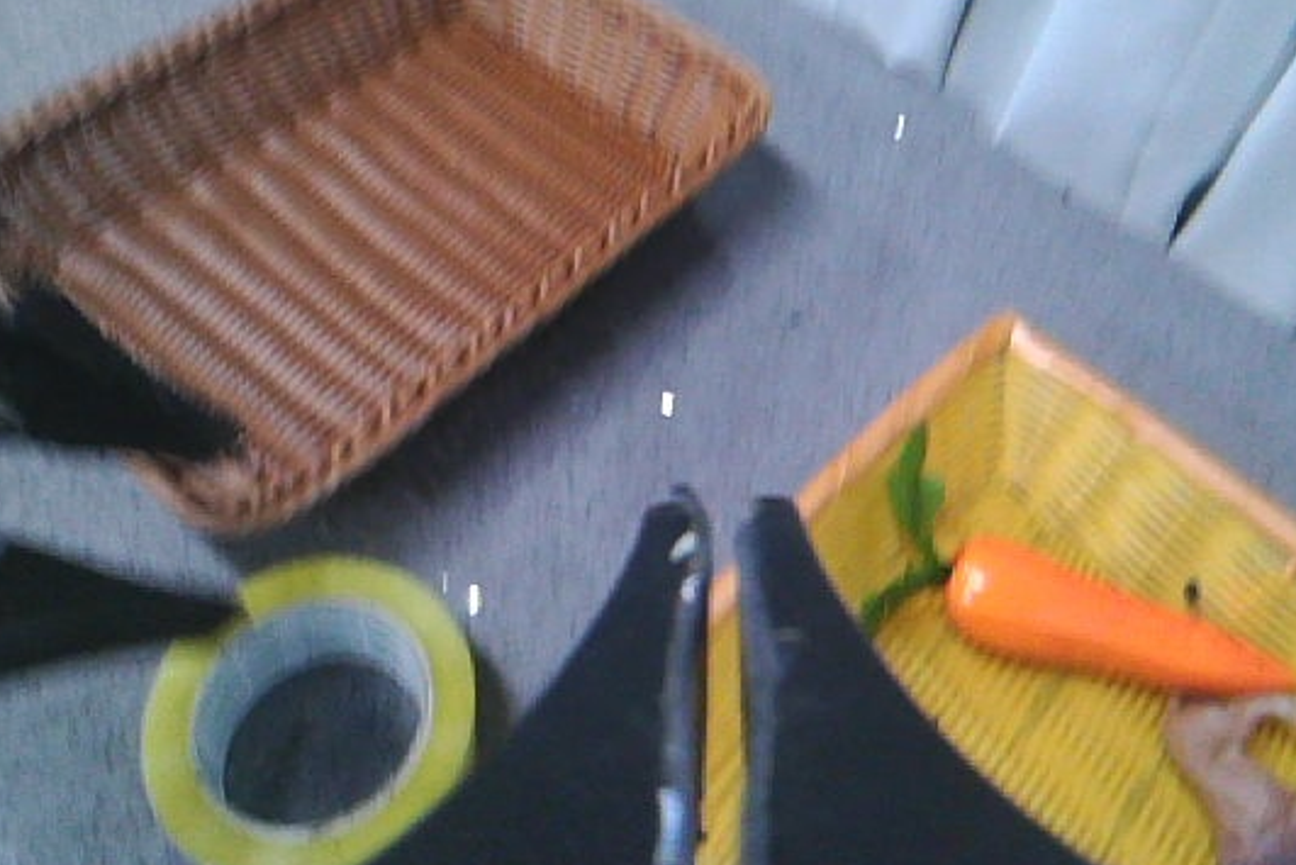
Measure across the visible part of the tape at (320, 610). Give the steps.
Actual span: about 10.9 cm
Edge pixels: (147, 713), (473, 713)
Apparent span = 473 - 147 = 326 px
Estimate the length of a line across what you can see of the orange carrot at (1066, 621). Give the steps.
Actual span: about 11.9 cm
Edge pixels: (950, 575), (1246, 693)
Apparent span = sqrt((1246 - 950)^2 + (693 - 575)^2) = 319 px
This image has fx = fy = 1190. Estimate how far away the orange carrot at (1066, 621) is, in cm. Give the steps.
Depth = focal length * actual span / apparent span = 1190 * 11.9 / 319 = 44.4 cm
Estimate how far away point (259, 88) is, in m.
0.612
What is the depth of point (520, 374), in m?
0.559
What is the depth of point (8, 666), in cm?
28.0
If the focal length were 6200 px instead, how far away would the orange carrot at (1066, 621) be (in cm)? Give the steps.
Depth = focal length * actual span / apparent span = 6200 * 11.9 / 319 = 231.3 cm
